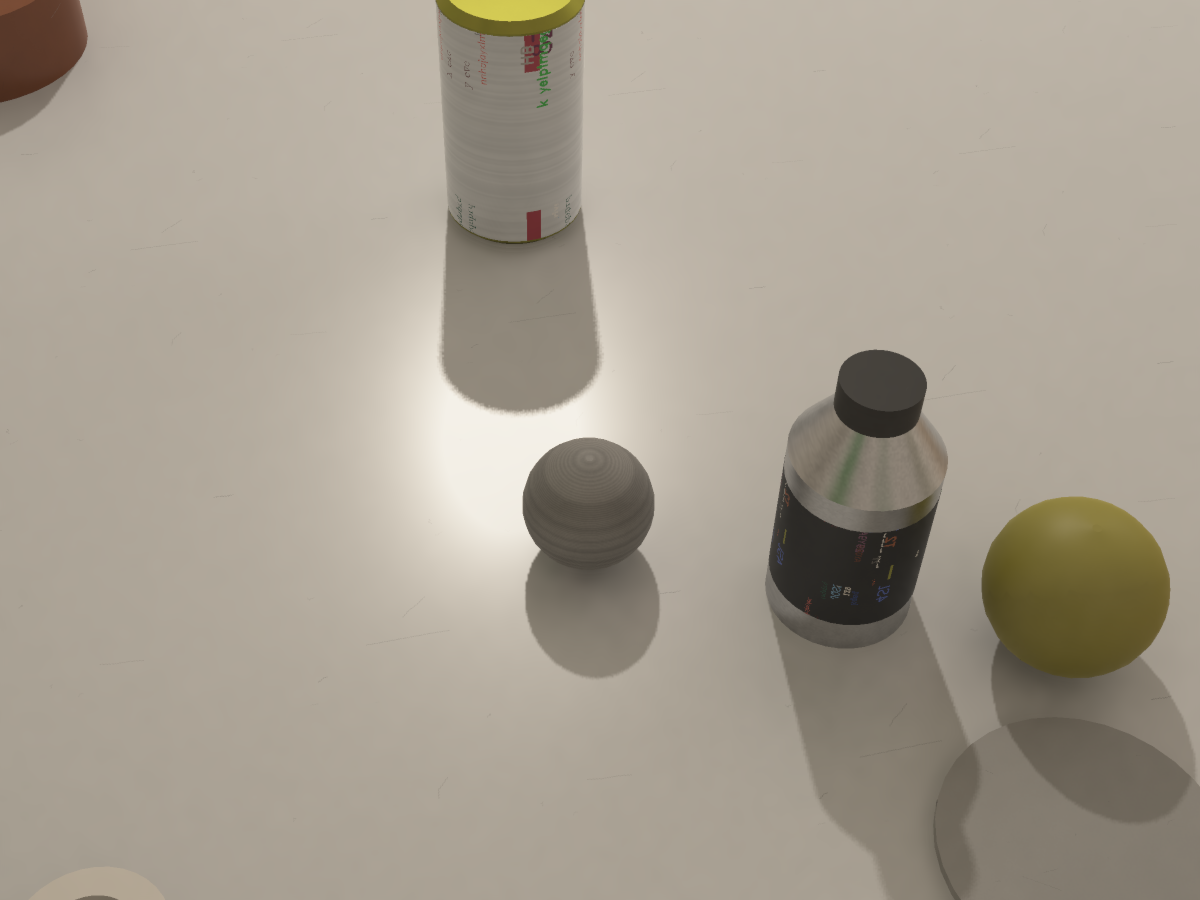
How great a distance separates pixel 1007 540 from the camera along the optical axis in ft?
1.875

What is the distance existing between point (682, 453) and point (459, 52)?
0.200 m

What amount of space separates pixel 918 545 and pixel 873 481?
0.043 m

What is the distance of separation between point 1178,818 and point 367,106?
1.747ft

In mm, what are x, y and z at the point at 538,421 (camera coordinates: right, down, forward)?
(-27, -12, 678)

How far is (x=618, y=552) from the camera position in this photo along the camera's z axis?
599 mm

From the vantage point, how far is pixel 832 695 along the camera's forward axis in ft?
1.920

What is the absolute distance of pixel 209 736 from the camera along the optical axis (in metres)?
0.567

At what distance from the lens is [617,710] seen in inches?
22.77

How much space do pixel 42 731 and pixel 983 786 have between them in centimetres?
33.7

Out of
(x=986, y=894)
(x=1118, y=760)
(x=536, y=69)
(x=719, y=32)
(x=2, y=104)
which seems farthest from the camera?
(x=719, y=32)

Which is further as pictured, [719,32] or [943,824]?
[719,32]

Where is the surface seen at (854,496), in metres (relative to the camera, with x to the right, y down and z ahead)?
(0.088, 0.016, 0.541)

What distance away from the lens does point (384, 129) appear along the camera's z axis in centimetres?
82.0

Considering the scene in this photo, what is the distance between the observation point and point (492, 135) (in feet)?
2.327

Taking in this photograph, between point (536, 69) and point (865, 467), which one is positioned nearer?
point (865, 467)

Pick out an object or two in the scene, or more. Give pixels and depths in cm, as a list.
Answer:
- bottle (856,505): 54.2 cm
- ball (1075,587): 54.8 cm

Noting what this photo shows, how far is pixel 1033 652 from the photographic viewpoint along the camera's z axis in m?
0.565
